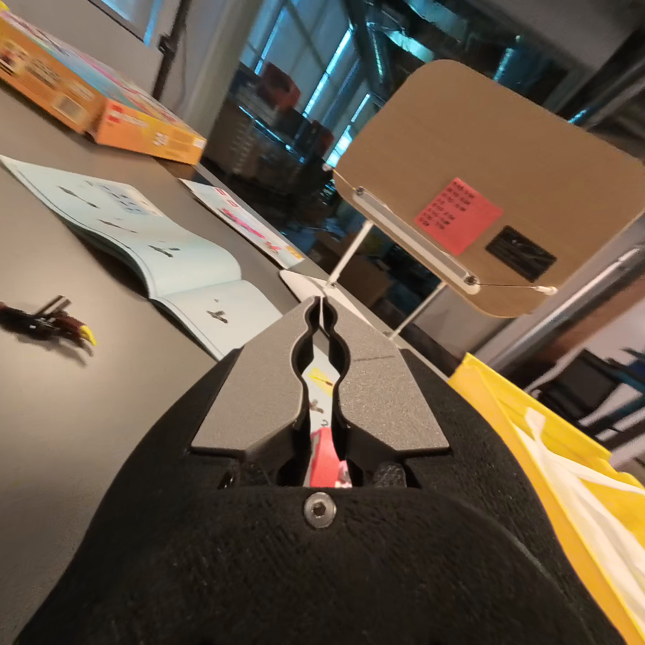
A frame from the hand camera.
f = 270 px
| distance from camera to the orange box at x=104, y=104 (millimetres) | 348 |
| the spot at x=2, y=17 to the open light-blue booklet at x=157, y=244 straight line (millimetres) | 378 |
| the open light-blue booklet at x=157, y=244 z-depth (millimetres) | 251 |
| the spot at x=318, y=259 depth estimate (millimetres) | 3207 |
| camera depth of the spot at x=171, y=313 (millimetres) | 216 |
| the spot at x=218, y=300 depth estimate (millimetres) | 265 |
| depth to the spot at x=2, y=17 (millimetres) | 323 |
